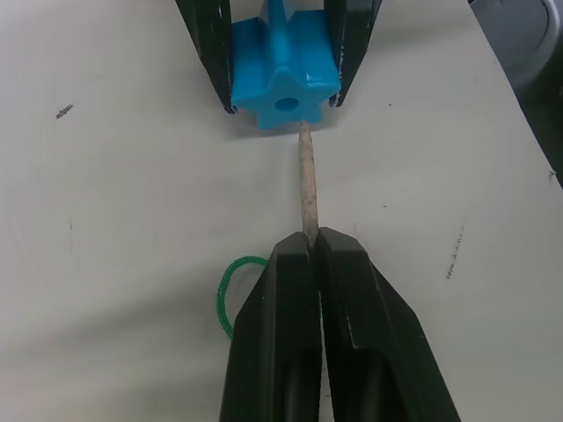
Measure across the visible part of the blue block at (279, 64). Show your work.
Physical span ~ 3.2 cm
Opposite edges: (234, 64), (334, 64)
Span in the image = 334 - 234 = 100 px
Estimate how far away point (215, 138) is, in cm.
13.3
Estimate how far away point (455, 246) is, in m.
0.116
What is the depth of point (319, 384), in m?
0.062
